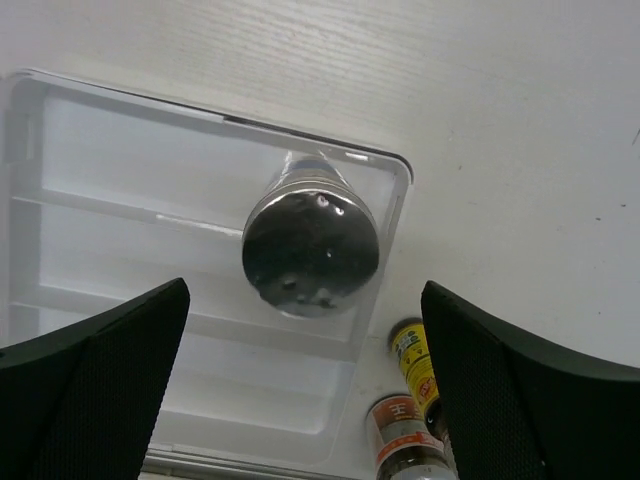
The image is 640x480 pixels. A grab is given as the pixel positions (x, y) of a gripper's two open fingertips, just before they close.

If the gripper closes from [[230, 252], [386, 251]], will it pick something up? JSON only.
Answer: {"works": true}

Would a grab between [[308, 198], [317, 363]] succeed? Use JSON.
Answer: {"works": false, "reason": "finger_hits_object"}

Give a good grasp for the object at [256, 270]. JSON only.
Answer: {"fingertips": [[227, 241], [389, 233]]}

